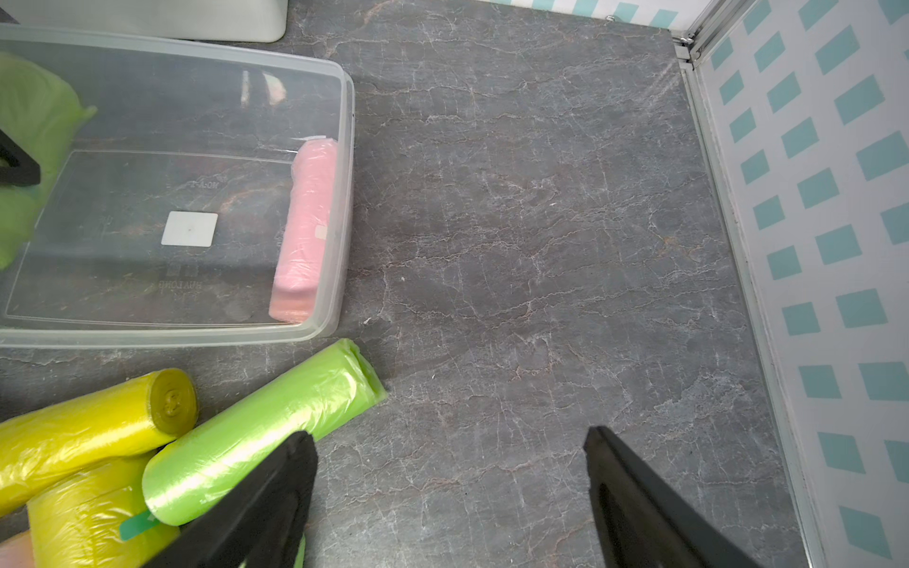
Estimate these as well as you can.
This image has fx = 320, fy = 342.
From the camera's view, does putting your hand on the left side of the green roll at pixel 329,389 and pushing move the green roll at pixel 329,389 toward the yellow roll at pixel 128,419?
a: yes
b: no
b: no
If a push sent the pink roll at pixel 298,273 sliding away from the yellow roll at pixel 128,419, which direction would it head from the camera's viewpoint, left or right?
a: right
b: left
a: right
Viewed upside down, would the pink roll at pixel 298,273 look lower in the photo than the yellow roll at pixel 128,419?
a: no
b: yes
b: yes
